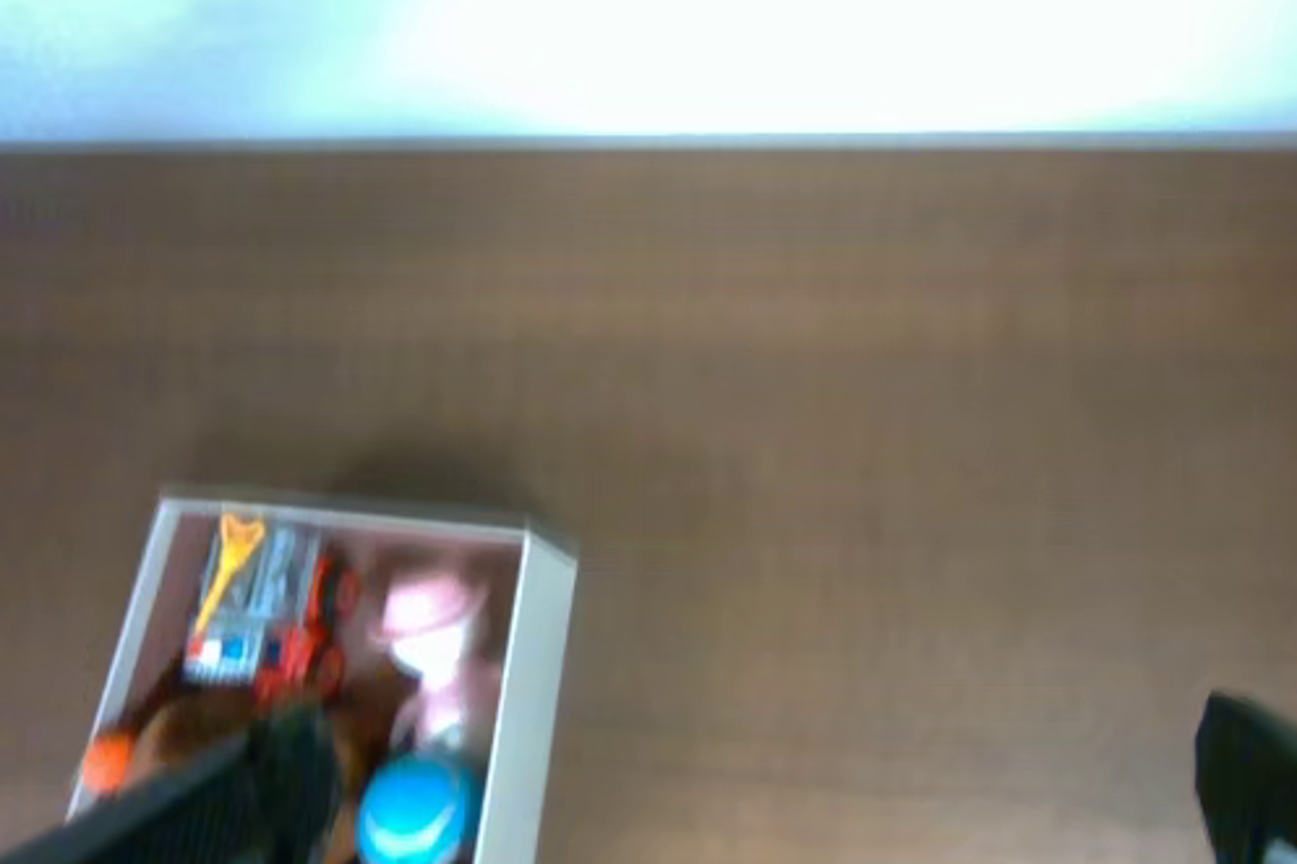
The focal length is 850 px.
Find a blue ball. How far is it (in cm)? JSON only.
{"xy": [418, 813], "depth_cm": 37.6}
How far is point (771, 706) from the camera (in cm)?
46.2
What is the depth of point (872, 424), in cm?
50.8
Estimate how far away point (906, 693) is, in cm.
46.0
